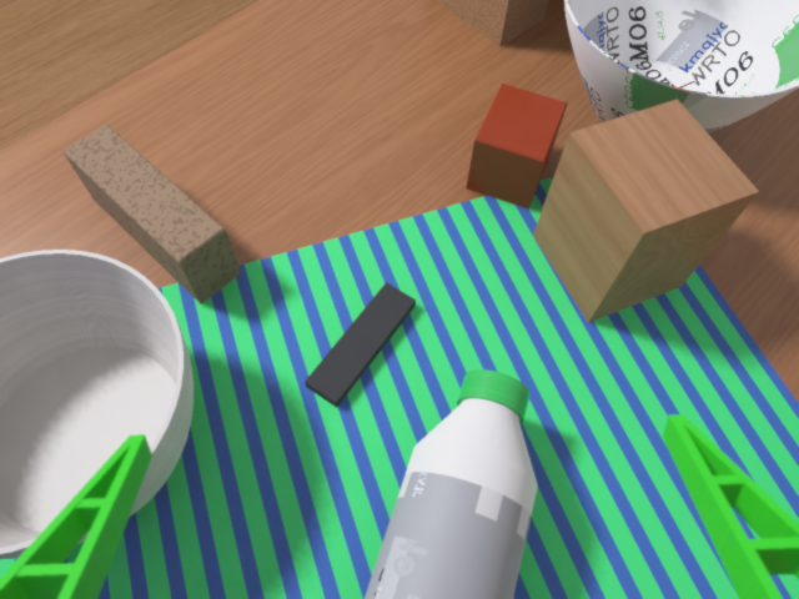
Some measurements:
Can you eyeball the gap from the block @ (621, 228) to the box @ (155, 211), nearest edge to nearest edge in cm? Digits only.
16.4

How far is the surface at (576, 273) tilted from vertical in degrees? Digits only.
0

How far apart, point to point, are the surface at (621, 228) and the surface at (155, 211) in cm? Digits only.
21.9

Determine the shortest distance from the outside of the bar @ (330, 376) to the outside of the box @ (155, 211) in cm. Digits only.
6.9

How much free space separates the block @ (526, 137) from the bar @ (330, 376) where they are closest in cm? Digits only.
8.3

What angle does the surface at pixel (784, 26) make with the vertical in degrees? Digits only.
25

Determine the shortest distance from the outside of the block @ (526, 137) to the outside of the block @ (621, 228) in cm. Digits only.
1.7

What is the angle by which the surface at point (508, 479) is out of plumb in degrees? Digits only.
62

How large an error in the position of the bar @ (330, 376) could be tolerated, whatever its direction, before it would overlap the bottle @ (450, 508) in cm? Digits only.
4.8

